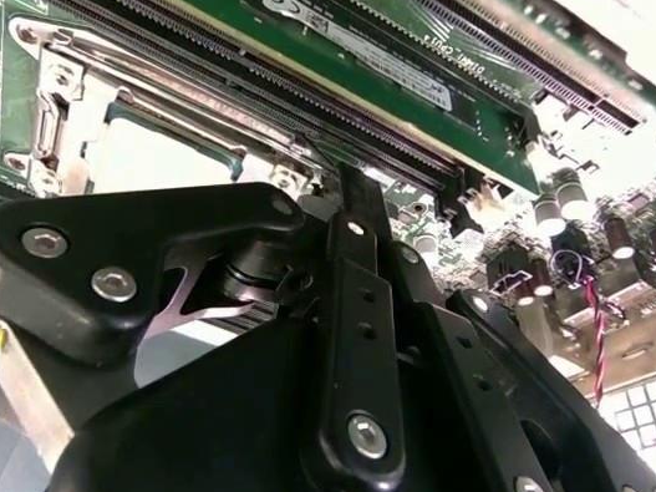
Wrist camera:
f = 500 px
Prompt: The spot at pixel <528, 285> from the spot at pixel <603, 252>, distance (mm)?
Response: 26 mm

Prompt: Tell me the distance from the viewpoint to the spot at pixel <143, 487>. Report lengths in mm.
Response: 52 mm

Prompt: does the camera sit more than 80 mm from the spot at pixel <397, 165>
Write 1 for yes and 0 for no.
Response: 1

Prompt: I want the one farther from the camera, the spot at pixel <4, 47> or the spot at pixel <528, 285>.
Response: the spot at pixel <528, 285>

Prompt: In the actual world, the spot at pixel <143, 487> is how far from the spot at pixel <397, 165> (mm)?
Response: 114 mm

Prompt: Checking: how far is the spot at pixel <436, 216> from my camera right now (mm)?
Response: 147 mm

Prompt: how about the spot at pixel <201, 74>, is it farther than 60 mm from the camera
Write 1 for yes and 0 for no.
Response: 1

